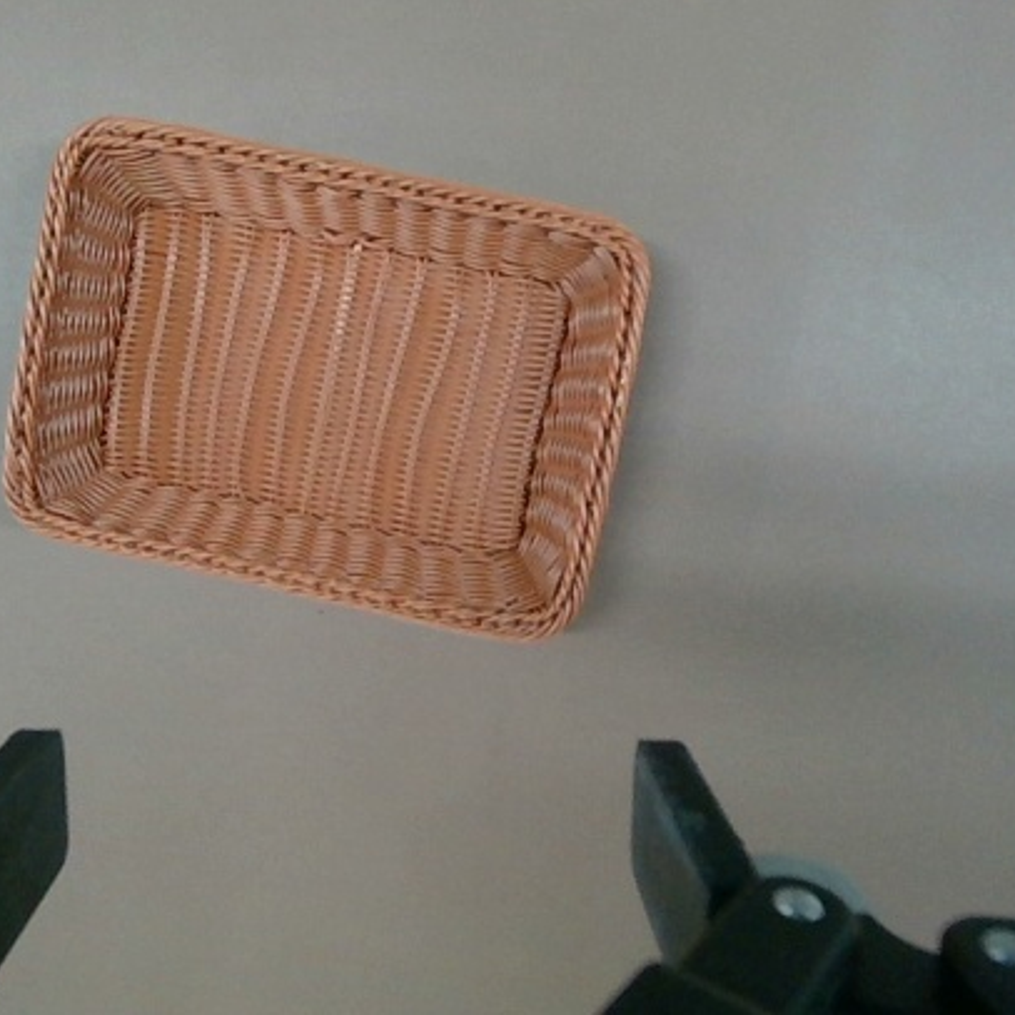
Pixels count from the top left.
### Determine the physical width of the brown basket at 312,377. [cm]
24cm

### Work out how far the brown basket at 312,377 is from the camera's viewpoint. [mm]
607mm

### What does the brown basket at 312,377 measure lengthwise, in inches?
14in

